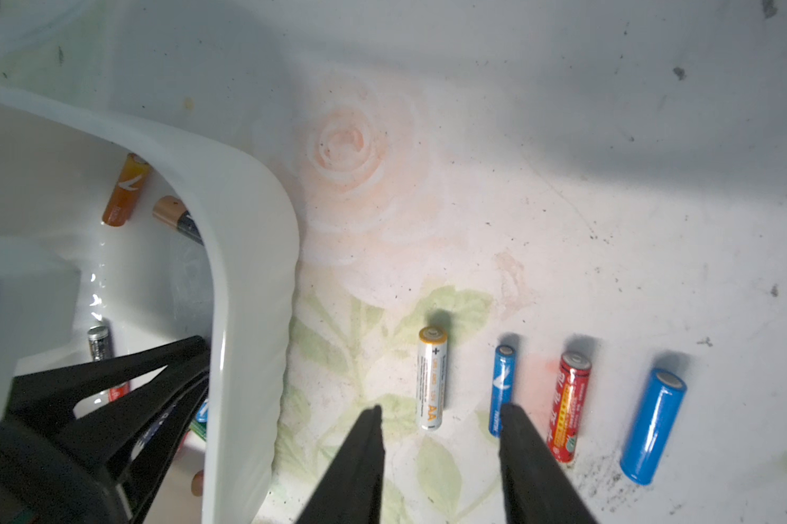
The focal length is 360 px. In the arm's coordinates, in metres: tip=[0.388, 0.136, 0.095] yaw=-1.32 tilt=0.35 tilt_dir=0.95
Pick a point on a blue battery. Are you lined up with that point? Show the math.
Blue battery: at (665, 388)
Spot straight below the gripper: (471, 291)
Gap right in the image ~ 0.085 m
Gap up in the image ~ -0.029 m
Image right, in the arm's axes = (cos(yaw), sin(yaw)) = (cos(-1.32), sin(-1.32)) = (0.248, -0.969)
Image up, in the arm's axes = (-sin(yaw), cos(yaw)) = (0.969, 0.248)
Move = gap right * image right + gap up * image up = 0.085 * (0.248, -0.969) + (-0.029) * (0.969, 0.248) = (-0.007, -0.090) m
Goal = tip + move = (0.388, 0.136) + (-0.007, -0.090) = (0.381, 0.046) m
Length of the move = sqrt((-0.007)**2 + (-0.090)**2) = 0.090 m
Lined up (within 0.02 m)? 0.090 >= 0.02, so no
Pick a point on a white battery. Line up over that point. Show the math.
White battery: at (433, 351)
Spot straight below the gripper: (471, 291)
Gap right in the image ~ -0.016 m
Gap up in the image ~ -0.025 m
Image right, in the arm's axes = (cos(yaw), sin(yaw)) = (cos(-1.32), sin(-1.32)) = (0.248, -0.969)
Image up, in the arm's axes = (-sin(yaw), cos(yaw)) = (0.969, 0.248)
Move = gap right * image right + gap up * image up = -0.016 * (0.248, -0.969) + (-0.025) * (0.969, 0.248) = (-0.028, 0.009) m
Goal = tip + move = (0.388, 0.136) + (-0.028, 0.009) = (0.360, 0.145) m
Length of the move = sqrt((-0.028)**2 + 0.009**2) = 0.029 m
Lined up before the move (within 0.02 m)? 0.029 >= 0.02, so no
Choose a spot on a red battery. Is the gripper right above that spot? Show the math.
Red battery: at (573, 375)
Spot straight below the gripper: (471, 291)
Gap right in the image ~ 0.048 m
Gap up in the image ~ -0.029 m
Image right, in the arm's axes = (cos(yaw), sin(yaw)) = (cos(-1.32), sin(-1.32)) = (0.248, -0.969)
Image up, in the arm's axes = (-sin(yaw), cos(yaw)) = (0.969, 0.248)
Move = gap right * image right + gap up * image up = 0.048 * (0.248, -0.969) + (-0.029) * (0.969, 0.248) = (-0.016, -0.054) m
Goal = tip + move = (0.388, 0.136) + (-0.016, -0.054) = (0.372, 0.082) m
Length of the move = sqrt((-0.016)**2 + (-0.054)**2) = 0.056 m
Lined up (within 0.02 m)? 0.056 >= 0.02, so no
